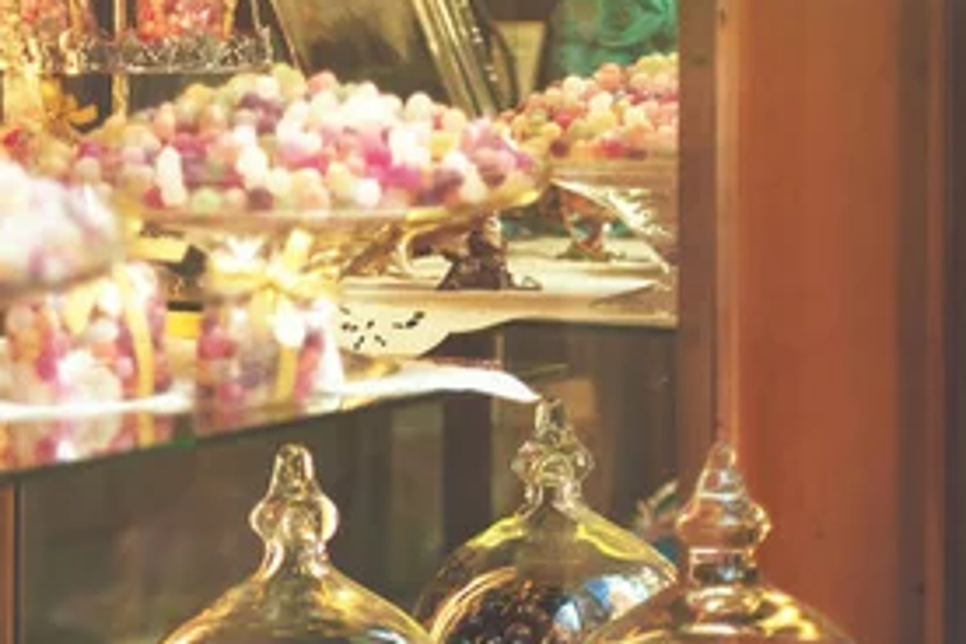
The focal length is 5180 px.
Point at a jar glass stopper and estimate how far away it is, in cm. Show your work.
Pixel: (722, 523)
Edges: (722, 442), (722, 579)
Apparent size = 579 - 442 = 137 px
True size ≈ 6.3 cm
Distance from the camera = focal length × true size / apparent size = 5180 × 6.3 / 137 = 238.2 cm
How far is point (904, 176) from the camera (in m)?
2.426
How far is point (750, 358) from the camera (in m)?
2.441
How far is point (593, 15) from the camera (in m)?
2.452
